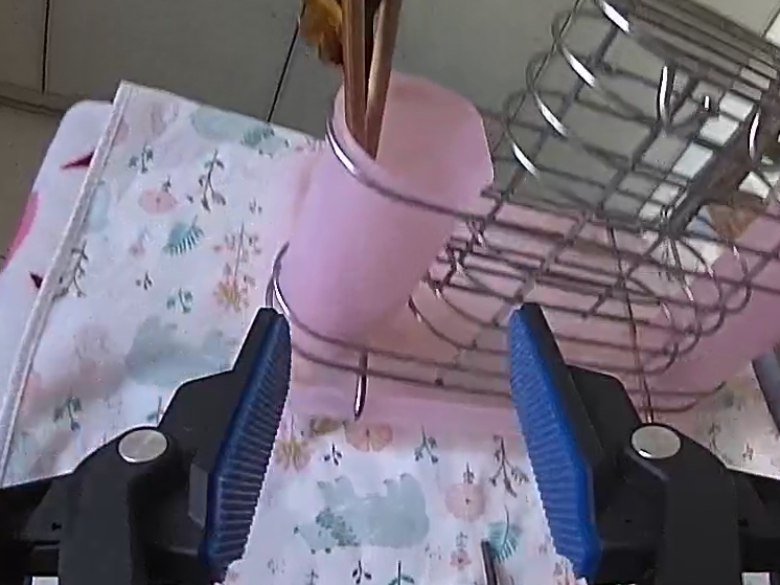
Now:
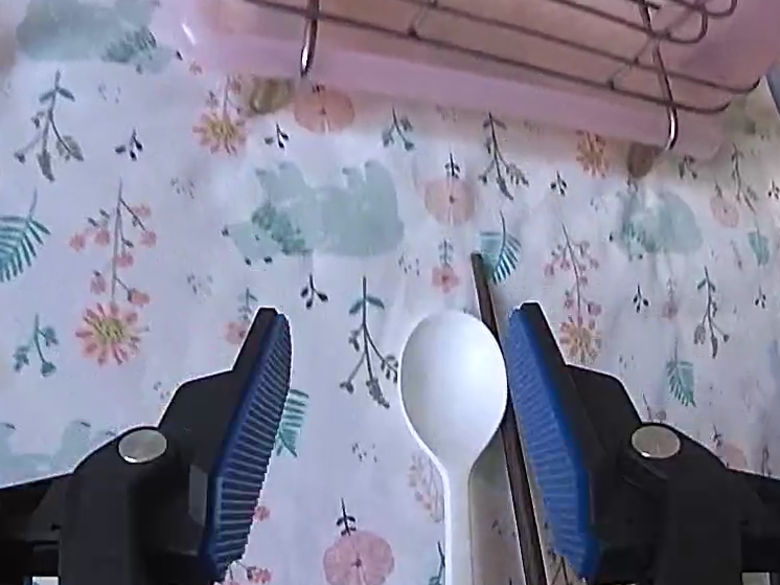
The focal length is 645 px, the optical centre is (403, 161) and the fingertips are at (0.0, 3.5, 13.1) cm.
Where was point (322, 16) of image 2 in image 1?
[370, 372]
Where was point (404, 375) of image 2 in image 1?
out of view
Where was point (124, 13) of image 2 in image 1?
[210, 350]
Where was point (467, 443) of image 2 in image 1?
out of view
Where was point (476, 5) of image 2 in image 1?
[488, 365]
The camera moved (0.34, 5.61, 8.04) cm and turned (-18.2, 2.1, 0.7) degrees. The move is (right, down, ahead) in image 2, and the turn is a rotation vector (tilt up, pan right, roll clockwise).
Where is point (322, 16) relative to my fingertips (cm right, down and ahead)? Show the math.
Same point in image 1: (370, 372)
Lens distortion: too large to triangulate
Depth by eye ≈ 22.7 cm
Right of the camera = (x - centre x) × depth / focal length = (322 - 403) × 22.7 / 645 = -2.9 cm
Down from the camera = (y - centre y) × depth / focal length = (16 - 161) × 22.7 / 645 = -5.1 cm
Offset = (right, down, depth) - fingertips = (-2.9, -5.1, 22.7) - (0.0, 3.5, 13.1) = (-2.9, -8.6, 9.6) cm
Between the fingers? no
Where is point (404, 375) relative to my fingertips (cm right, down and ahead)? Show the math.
Same point in image 1: out of view, so can't triangulate
Depth by eye ≈ 21.0 cm
Right of the camera ≈ 0.0 cm
Down from the camera ≈ 7.2 cm
Offset = (right, down, depth) - fingertips = (0.0, 7.2, 21.0) - (0.0, 3.5, 13.1) = (0.0, 3.7, 7.9) cm
Between the fingers? no
